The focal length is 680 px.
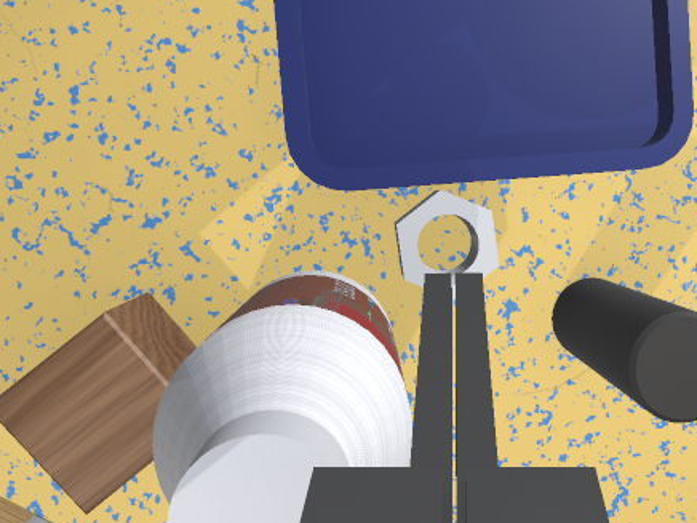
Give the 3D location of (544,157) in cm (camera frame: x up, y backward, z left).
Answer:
(3.5, -22.1, -6.6)

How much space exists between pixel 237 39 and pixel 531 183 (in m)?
0.113

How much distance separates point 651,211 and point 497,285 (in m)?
0.063

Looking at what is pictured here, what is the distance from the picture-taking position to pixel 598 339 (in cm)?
19.2

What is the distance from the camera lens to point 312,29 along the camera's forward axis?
0.231 metres

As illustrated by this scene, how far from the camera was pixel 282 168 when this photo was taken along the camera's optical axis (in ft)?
0.785

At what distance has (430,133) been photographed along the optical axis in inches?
9.20

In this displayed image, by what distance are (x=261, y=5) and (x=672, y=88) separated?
5.64 inches

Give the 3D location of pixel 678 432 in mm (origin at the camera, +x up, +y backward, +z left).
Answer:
(-65, -245, -124)

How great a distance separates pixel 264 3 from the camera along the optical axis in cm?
23.4

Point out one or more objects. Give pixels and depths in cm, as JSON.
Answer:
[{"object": "nut", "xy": [478, 237], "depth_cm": 22.3}, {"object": "bottle", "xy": [282, 426], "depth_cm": 12.3}, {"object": "cylinder", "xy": [648, 347], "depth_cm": 16.7}, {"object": "tray", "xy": [478, 10], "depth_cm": 22.9}, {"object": "cube", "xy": [96, 400], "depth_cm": 20.6}]

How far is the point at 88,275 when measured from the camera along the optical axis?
244mm

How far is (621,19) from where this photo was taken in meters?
0.228

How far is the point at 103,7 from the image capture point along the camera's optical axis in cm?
23.5
